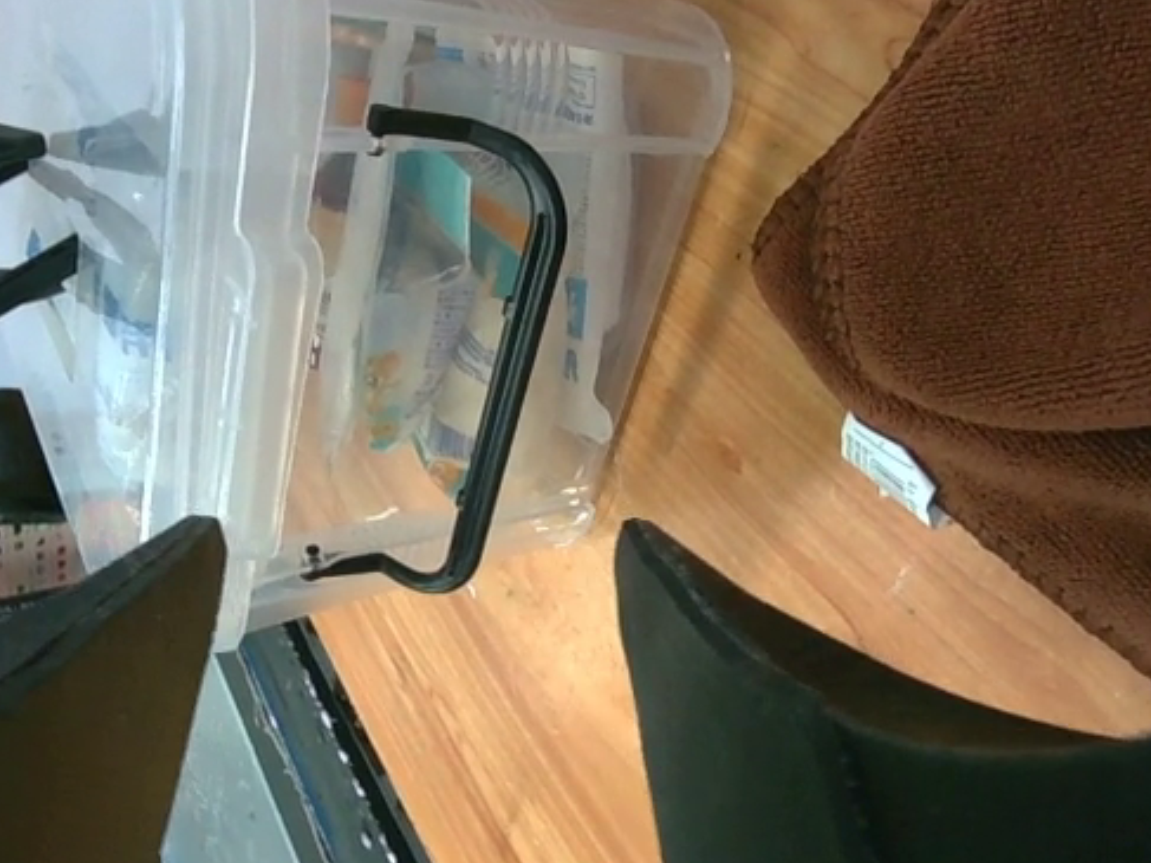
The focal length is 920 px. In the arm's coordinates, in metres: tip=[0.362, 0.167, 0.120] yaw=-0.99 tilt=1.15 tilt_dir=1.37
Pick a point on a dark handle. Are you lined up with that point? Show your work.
Dark handle: pixel (528, 308)
Going straight down, the gripper lands at: (828, 465)
Offset right in the image: about -0.022 m
Offset up in the image: about 0.035 m
Image right, in the arm's axes = (cos(yaw), sin(yaw)) = (cos(-0.99), sin(-0.99)) = (0.549, -0.836)
Image up, in the arm's axes = (-sin(yaw), cos(yaw)) = (0.836, 0.549)
Move = offset right * image right + offset up * image up = -0.022 * (0.549, -0.836) + 0.035 * (0.836, 0.549) = (0.017, 0.038) m
New position = tip + move = (0.362, 0.167) + (0.017, 0.038) = (0.379, 0.205) m
Distance to move = sqrt(0.017^2 + 0.038^2) = 0.042 m
Lined up (within 0.02 m)? 0.042 >= 0.02, so no
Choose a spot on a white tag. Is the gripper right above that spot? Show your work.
White tag: pixel (870, 450)
Going straight down, the gripper lands at: (828, 465)
Offset right in the image: about 0.016 m
Offset up in the image: about 0.008 m
Image right, in the arm's axes = (cos(yaw), sin(yaw)) = (cos(-0.99), sin(-0.99)) = (0.549, -0.836)
Image up, in the arm's axes = (-sin(yaw), cos(yaw)) = (0.836, 0.549)
Move = offset right * image right + offset up * image up = 0.016 * (0.549, -0.836) + 0.008 * (0.836, 0.549) = (0.015, -0.009) m
New position = tip + move = (0.362, 0.167) + (0.015, -0.009) = (0.377, 0.158) m
Distance to move = sqrt(0.015^2 + (-0.009)^2) = 0.017 m
Lined up (within 0.02 m)? 0.017 < 0.02, so yes
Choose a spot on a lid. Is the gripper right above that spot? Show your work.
Lid: pixel (157, 13)
Going straight down, the gripper lands at: (828, 465)
Offset right in the image: about -0.040 m
Offset up in the image: about 0.086 m
Image right, in the arm's axes = (cos(yaw), sin(yaw)) = (cos(-0.99), sin(-0.99)) = (0.549, -0.836)
Image up, in the arm's axes = (-sin(yaw), cos(yaw)) = (0.836, 0.549)
Move = offset right * image right + offset up * image up = -0.040 * (0.549, -0.836) + 0.086 * (0.836, 0.549) = (0.050, 0.081) m
New position = tip + move = (0.362, 0.167) + (0.050, 0.081) = (0.412, 0.248) m
Distance to move = sqrt(0.050^2 + 0.081^2) = 0.095 m
Lined up (within 0.02 m)? 0.095 >= 0.02, so no
